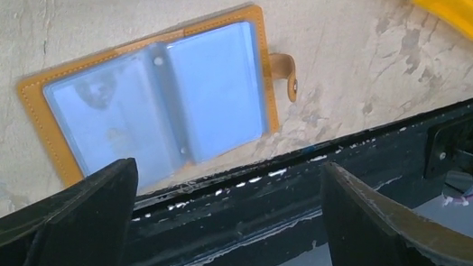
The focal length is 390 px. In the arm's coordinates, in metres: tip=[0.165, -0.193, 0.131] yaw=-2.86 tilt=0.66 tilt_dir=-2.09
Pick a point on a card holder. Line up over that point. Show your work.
Card holder: at (163, 101)
Spot straight below the gripper: (142, 80)
Offset right in the image: about 0.013 m
Offset up in the image: about -0.016 m
Image right, in the arm's axes = (cos(yaw), sin(yaw)) = (cos(-2.86), sin(-2.86)) = (-0.961, -0.278)
Image up, in the arm's axes = (-sin(yaw), cos(yaw)) = (0.278, -0.961)
Move = offset right * image right + offset up * image up = 0.013 * (-0.961, -0.278) + (-0.016) * (0.278, -0.961) = (-0.017, 0.012) m
New position = tip + move = (0.165, -0.193) + (-0.017, 0.012) = (0.148, -0.181) m
Length of the move = sqrt((-0.017)^2 + 0.012^2) = 0.021 m
Lined up to begin with (within 0.02 m)? 0.021 >= 0.02, so no
